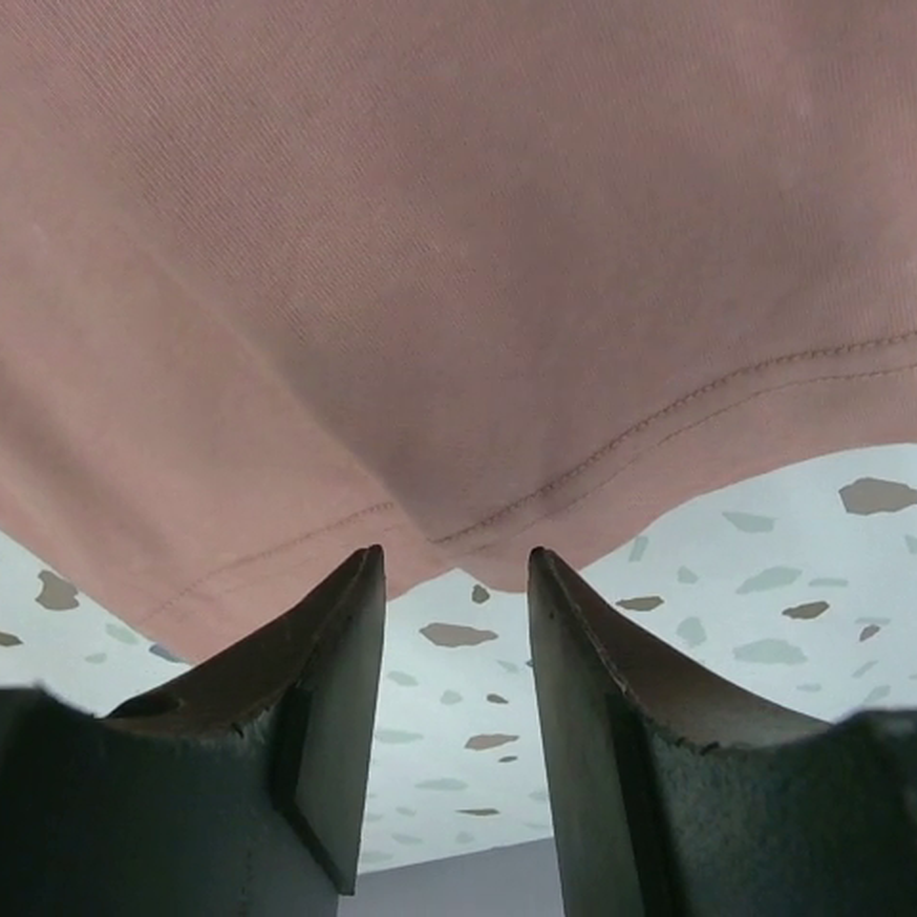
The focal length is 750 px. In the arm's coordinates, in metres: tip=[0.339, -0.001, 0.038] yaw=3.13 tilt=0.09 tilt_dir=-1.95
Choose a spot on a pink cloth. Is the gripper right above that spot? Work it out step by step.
Pink cloth: pixel (230, 295)
Going straight down, the gripper lands at: (450, 478)
Offset right in the image ≈ -0.040 m
Offset up in the image ≈ 0.043 m
Image right, in the arm's axes = (cos(yaw), sin(yaw)) = (cos(3.13), sin(3.13)) = (-1.000, 0.012)
Image up, in the arm's axes = (-sin(yaw), cos(yaw)) = (-0.012, -1.000)
Move = offset right * image right + offset up * image up = -0.040 * (-1.000, 0.012) + 0.043 * (-0.012, -1.000) = (0.039, -0.043) m
New position = tip + move = (0.339, -0.001) + (0.039, -0.043) = (0.378, -0.044) m
Distance to move = sqrt(0.039^2 + (-0.043)^2) = 0.058 m
Lined up (within 0.02 m)? 0.058 >= 0.02, so no
